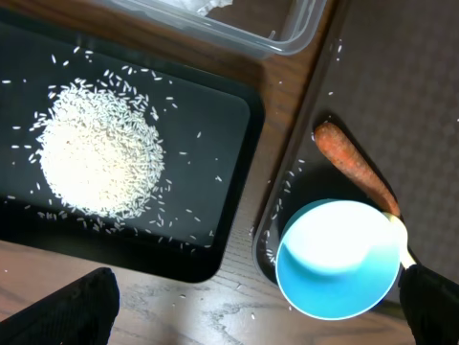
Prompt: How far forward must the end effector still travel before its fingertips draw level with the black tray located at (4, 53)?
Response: Approximately 21.9 centimetres.

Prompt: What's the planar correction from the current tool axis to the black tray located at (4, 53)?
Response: In the end effector's frame, pointing the fingers straight at the black tray located at (4, 53) calls for a shift of 22.3 centimetres to the left and 4.7 centimetres up.

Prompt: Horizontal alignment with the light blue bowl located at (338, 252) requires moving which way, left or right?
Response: Easy: right.

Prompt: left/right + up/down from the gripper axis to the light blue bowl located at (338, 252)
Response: It's 8.7 centimetres to the right and 14.9 centimetres down in the gripper's frame.

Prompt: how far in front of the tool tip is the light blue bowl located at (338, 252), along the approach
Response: 18.9 centimetres more.

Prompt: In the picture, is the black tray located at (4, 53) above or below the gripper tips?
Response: The black tray located at (4, 53) appears above the gripper tips in the picture.

